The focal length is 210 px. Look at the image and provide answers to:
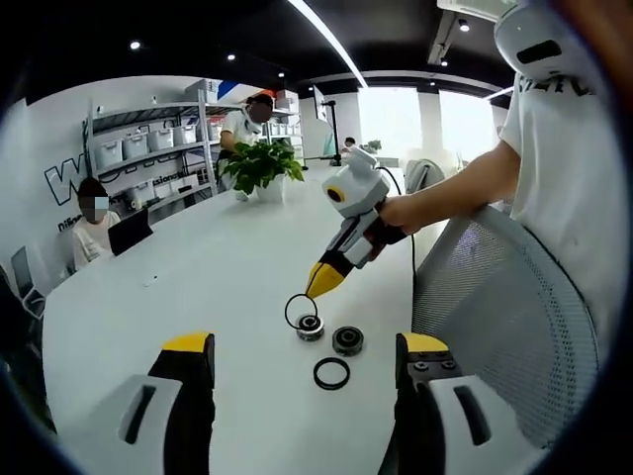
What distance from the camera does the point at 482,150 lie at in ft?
12.538

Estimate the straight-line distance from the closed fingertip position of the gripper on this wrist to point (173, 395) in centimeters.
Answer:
8.7

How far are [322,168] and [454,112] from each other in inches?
197.65

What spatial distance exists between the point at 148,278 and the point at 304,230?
18.96 inches

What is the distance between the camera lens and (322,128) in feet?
17.018

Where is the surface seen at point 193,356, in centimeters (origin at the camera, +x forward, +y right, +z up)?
(7.5, -5.5, -5.4)

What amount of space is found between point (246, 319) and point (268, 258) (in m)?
0.196

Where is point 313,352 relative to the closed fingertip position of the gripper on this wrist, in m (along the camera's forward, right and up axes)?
(0.141, -0.002, -0.094)

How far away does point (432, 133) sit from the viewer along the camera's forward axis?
4.368 meters

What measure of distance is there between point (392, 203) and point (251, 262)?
1.146 ft

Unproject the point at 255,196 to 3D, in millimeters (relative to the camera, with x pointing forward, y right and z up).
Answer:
(1099, -309, 241)

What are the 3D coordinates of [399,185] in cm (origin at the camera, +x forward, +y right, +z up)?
(110.5, 50.0, 31.7)

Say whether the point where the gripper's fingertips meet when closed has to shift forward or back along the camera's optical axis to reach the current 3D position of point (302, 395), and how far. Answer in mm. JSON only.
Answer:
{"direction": "forward", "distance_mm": 82}

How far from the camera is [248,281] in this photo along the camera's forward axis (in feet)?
1.357

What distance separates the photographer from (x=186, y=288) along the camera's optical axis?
39.8cm

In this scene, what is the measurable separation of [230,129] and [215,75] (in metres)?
2.460

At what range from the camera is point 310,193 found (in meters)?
1.034

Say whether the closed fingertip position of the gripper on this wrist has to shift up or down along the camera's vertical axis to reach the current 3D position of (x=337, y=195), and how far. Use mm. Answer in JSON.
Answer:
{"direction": "up", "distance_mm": 118}

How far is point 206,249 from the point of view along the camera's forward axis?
563 mm

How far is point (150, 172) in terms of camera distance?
2.003 meters

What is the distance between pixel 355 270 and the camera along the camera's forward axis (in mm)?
421

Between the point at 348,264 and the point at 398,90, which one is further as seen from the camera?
the point at 398,90

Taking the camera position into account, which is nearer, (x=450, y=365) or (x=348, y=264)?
(x=450, y=365)

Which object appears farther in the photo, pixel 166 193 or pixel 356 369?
pixel 166 193

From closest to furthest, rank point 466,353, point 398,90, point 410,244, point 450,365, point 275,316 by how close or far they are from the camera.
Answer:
point 450,365
point 466,353
point 275,316
point 410,244
point 398,90

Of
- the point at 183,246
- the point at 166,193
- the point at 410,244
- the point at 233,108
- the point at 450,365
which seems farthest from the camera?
the point at 233,108

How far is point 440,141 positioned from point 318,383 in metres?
6.074
